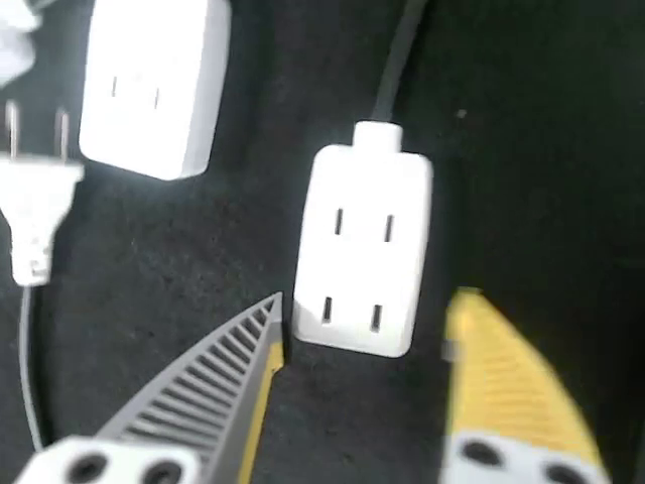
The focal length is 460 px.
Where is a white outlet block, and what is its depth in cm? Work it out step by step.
Position in the image: (363, 233)
Endpoints: (346, 349), (381, 122)
Size in the image = √((381 − 346)² + (349 − 122)²) = 230 px
True size ≈ 5.8 cm
Depth = focal length × true size ÷ size in the image = 460 × 5.8 ÷ 230 = 11.6 cm
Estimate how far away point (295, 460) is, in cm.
14.4
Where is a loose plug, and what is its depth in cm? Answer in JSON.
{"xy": [36, 202], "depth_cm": 13.3}
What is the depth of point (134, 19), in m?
0.115
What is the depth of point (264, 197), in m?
0.135
